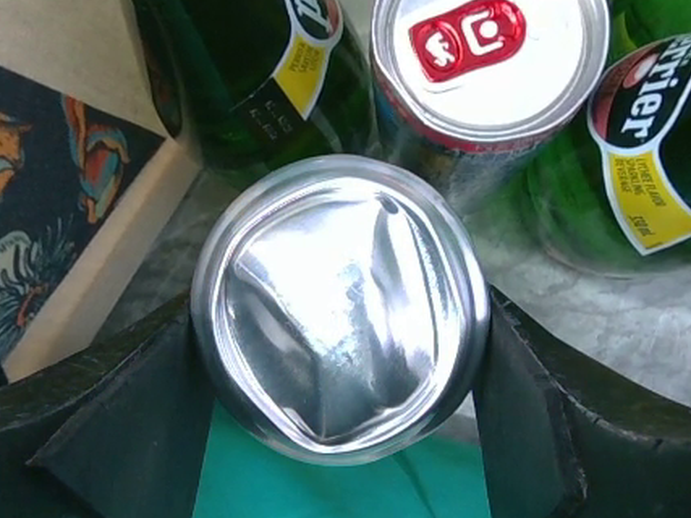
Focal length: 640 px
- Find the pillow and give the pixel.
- This image doesn't seem to have a pillow in it.
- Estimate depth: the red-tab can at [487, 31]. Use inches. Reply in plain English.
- It's about 5.3 inches away.
